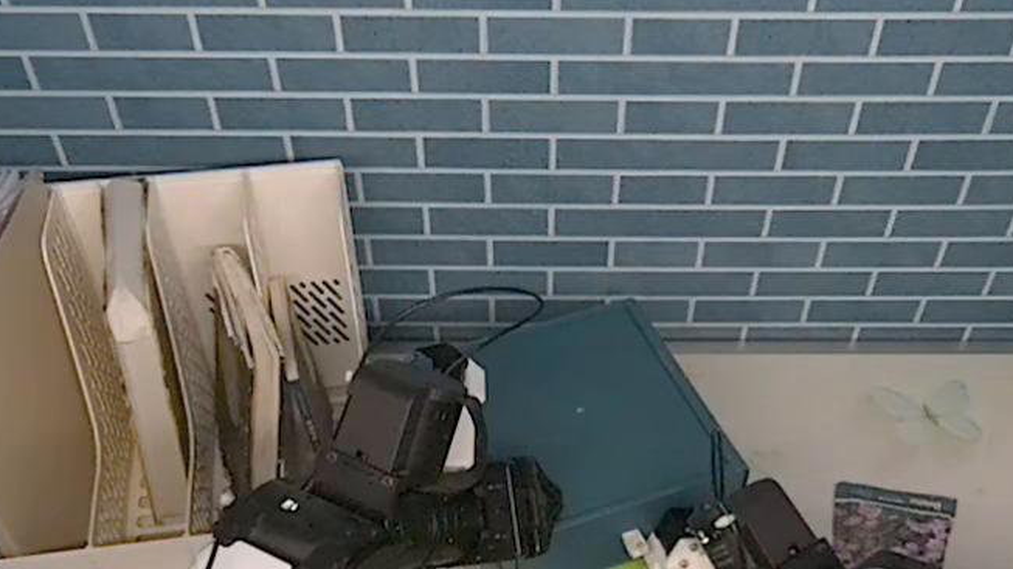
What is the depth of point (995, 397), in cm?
121.9
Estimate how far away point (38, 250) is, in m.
0.94
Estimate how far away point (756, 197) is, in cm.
112.5
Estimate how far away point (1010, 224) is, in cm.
115.7
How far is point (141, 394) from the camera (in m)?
0.94
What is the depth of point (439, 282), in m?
1.21
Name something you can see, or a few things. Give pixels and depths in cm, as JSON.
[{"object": "white book in rack", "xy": [132, 307], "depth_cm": 88.9}, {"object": "white file organizer rack", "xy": [230, 327], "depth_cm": 96.1}]
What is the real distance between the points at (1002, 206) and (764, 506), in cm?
59.7
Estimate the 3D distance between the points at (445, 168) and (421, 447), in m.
0.52
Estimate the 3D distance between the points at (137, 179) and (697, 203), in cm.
52.1
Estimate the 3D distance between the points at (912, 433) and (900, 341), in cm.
15.1
